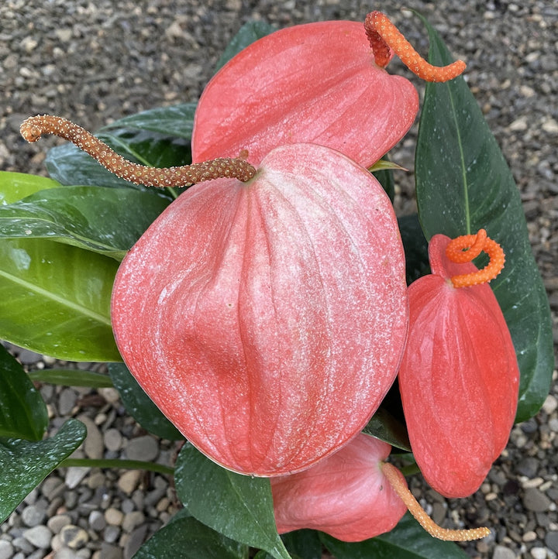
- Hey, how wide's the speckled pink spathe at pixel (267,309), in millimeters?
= 106
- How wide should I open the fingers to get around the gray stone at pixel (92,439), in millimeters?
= 10
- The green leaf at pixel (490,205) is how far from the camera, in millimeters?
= 436
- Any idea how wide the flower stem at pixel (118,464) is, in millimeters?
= 5
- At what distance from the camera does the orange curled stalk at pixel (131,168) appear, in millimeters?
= 303
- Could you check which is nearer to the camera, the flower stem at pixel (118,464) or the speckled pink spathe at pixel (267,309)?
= speckled pink spathe
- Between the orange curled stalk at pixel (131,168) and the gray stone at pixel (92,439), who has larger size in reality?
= orange curled stalk
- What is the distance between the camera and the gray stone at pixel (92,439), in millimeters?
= 535
